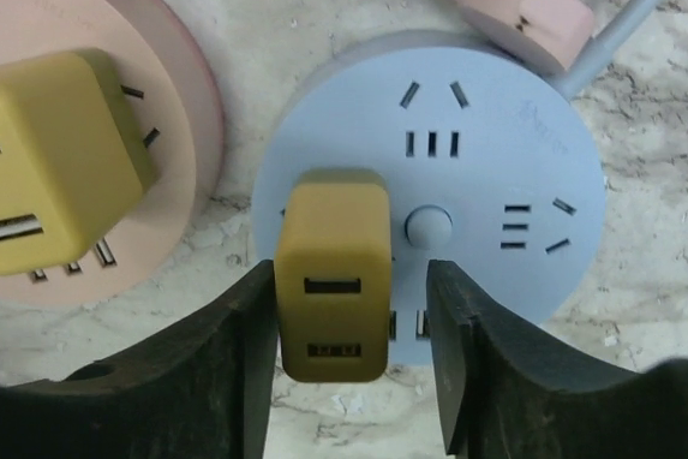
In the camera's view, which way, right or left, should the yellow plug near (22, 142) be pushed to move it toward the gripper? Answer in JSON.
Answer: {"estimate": "right"}
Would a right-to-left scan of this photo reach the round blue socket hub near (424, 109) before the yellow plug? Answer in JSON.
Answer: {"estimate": "yes"}
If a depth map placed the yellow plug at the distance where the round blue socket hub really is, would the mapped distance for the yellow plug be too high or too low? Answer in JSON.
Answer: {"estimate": "too high"}
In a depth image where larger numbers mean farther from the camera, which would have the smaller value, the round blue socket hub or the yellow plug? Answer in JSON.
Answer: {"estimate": "the yellow plug"}
